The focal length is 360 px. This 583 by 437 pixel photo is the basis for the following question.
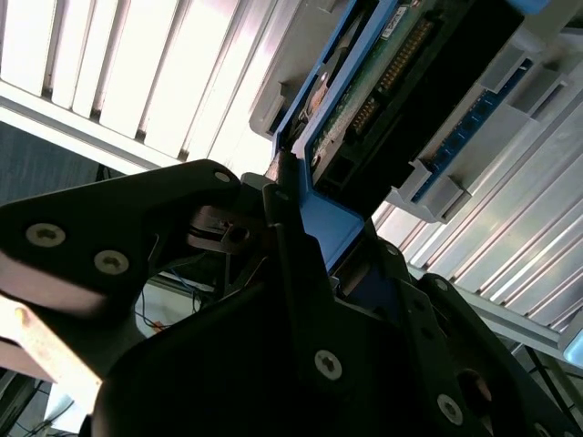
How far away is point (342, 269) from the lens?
13.6 cm

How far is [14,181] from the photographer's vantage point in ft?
4.147

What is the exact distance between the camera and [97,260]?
6.7 centimetres

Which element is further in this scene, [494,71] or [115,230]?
[494,71]

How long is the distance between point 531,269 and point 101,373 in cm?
45.0

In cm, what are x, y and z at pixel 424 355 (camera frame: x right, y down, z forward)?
(2.9, 3.0, 7.7)

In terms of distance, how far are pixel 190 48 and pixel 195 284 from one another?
1025 mm

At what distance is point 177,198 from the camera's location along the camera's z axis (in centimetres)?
9.3

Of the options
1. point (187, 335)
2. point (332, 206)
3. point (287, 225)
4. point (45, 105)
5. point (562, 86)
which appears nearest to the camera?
point (187, 335)

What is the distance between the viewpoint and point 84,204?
77 mm

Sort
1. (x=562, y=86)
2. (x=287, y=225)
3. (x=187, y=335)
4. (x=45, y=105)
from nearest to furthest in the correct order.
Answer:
(x=187, y=335), (x=287, y=225), (x=562, y=86), (x=45, y=105)

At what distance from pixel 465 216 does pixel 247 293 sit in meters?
0.334

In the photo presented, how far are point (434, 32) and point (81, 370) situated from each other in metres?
0.119

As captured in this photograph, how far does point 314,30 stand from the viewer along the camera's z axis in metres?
0.268

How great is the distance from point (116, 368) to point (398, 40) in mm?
115

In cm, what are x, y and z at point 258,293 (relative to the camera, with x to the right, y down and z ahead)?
(-0.7, 1.7, 8.2)

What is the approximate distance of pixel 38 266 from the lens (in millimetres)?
61

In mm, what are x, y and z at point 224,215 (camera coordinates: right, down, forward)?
(-19, 0, 104)

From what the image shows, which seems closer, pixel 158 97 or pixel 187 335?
pixel 187 335

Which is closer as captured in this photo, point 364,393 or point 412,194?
point 364,393

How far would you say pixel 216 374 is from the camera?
2.39 inches

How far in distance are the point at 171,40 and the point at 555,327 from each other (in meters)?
0.527

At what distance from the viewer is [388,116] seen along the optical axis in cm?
11.5
